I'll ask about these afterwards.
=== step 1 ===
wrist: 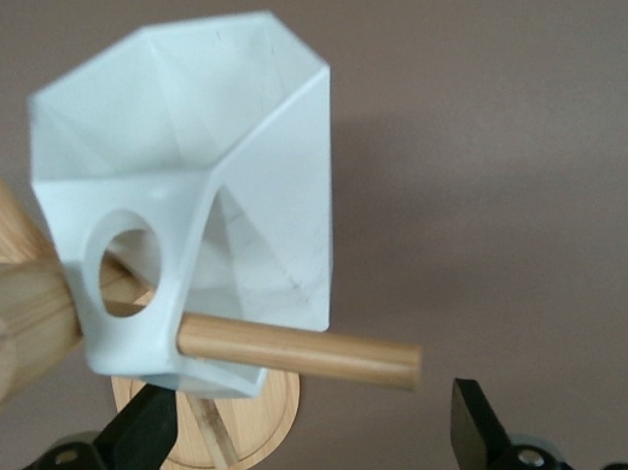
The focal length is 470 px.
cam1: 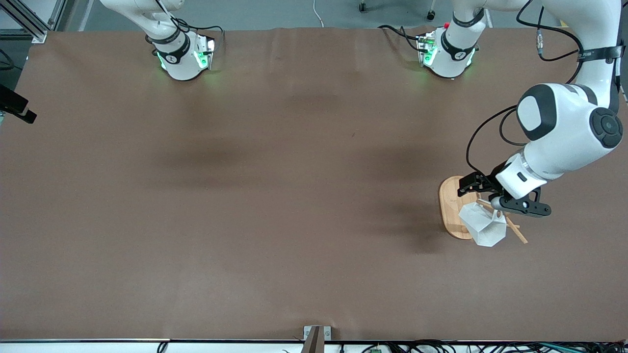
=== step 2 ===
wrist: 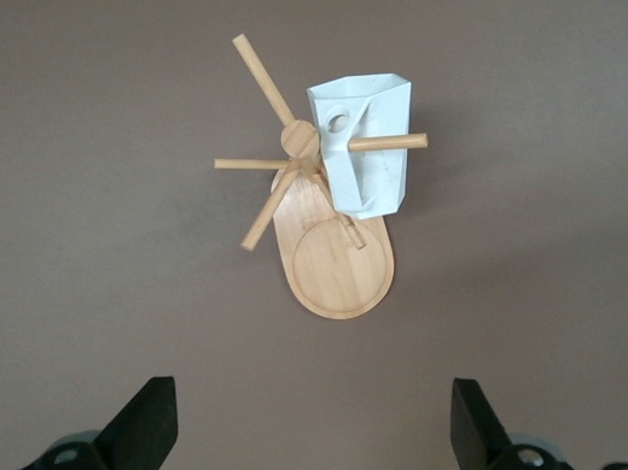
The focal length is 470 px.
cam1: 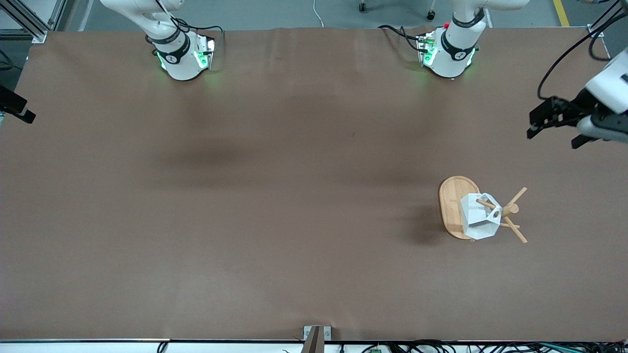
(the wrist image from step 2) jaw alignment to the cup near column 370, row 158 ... 0.030 m right, 0.100 m up
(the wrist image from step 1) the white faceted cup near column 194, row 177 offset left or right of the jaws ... 0.023 m left
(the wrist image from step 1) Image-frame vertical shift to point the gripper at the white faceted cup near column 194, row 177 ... Up
